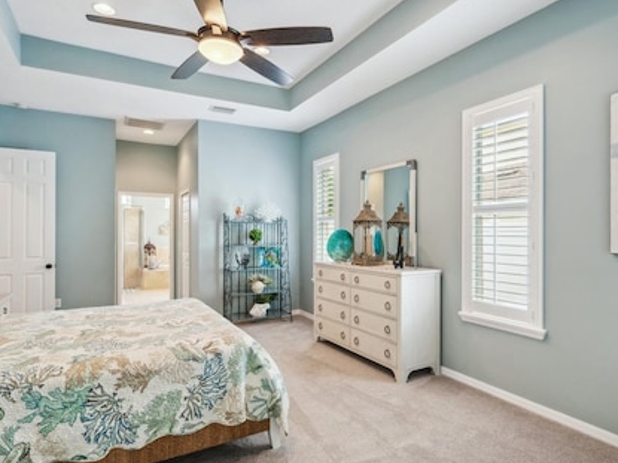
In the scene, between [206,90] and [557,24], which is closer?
[557,24]

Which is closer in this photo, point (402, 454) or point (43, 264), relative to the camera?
point (402, 454)

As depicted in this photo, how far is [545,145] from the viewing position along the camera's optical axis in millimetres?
2584

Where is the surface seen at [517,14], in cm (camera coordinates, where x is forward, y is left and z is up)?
(265, -145, 151)

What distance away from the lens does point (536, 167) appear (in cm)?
262

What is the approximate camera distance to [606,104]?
7.39 feet

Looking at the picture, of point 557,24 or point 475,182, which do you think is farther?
point 475,182

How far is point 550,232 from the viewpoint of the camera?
257 cm

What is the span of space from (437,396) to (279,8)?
128 inches

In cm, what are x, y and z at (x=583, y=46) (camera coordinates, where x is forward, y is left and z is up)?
(237, -173, 116)

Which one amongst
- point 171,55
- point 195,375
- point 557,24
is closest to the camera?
point 195,375

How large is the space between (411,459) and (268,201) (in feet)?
13.5

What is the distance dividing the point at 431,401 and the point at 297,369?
4.04 feet

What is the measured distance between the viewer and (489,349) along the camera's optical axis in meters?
3.00

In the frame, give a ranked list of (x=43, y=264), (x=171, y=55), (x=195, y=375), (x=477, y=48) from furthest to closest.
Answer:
(x=43, y=264) > (x=171, y=55) > (x=477, y=48) > (x=195, y=375)

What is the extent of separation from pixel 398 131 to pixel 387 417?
2648 millimetres

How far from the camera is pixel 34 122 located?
16.8 ft

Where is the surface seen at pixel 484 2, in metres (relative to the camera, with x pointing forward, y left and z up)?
(2.51, -1.16, 1.50)

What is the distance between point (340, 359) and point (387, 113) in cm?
256

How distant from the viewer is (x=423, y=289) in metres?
3.36

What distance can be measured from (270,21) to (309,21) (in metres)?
0.33

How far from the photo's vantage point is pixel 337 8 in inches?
123

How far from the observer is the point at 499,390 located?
2.92 metres
